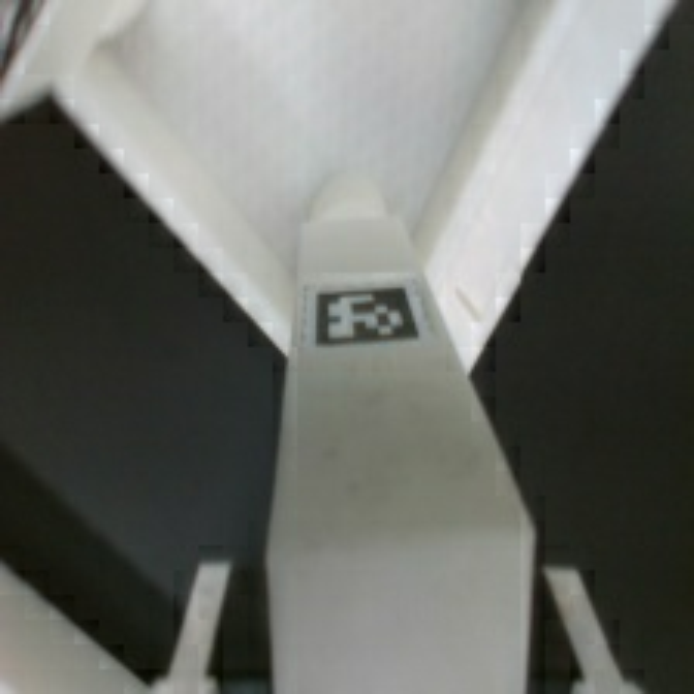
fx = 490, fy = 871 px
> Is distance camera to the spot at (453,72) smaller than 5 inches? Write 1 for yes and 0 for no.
0
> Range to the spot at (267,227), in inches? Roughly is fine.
7 inches
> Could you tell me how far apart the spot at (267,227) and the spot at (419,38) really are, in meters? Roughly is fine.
0.07 meters
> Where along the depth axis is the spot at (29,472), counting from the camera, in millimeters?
217 millimeters
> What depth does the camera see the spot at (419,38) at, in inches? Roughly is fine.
7 inches
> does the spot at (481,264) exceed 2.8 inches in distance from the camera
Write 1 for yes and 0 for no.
1
